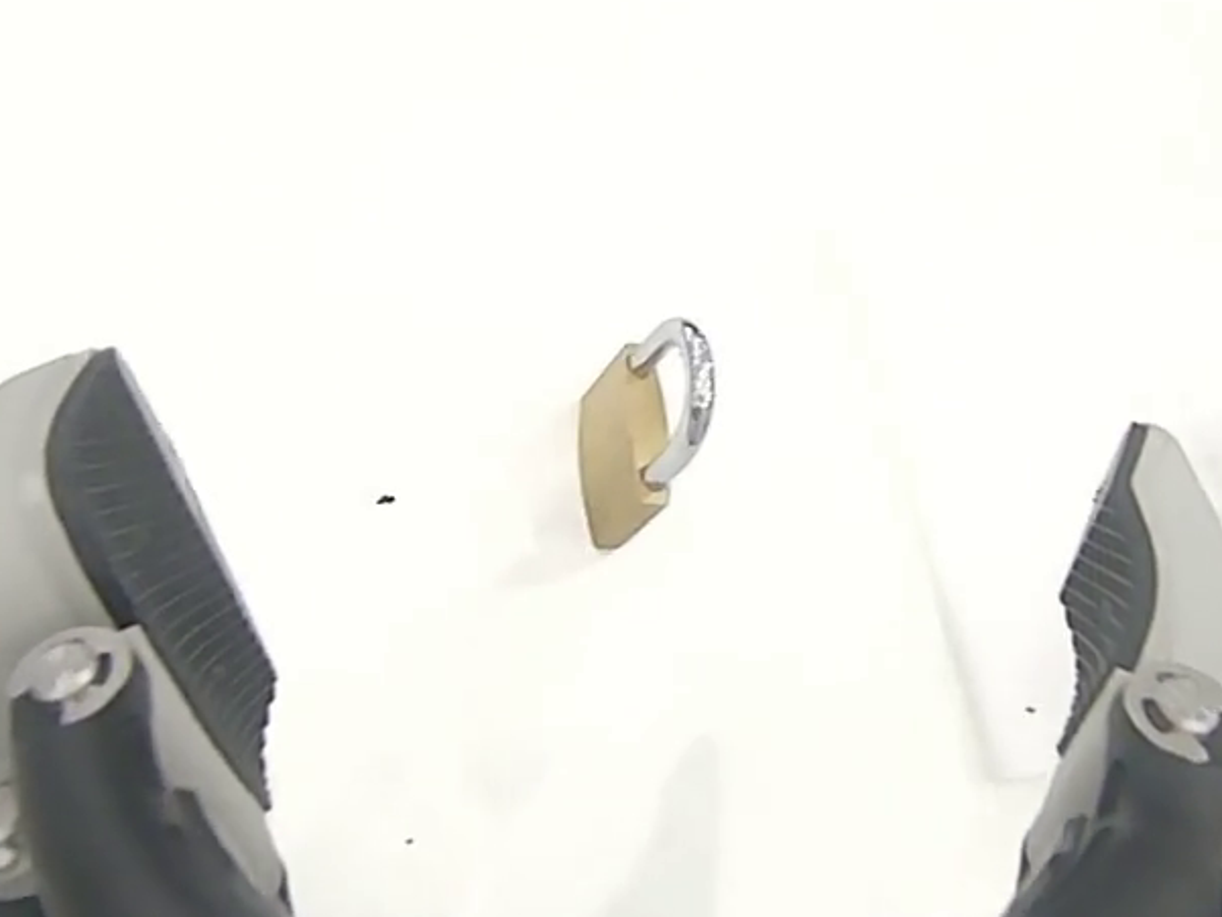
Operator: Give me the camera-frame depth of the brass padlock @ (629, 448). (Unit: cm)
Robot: 24.1
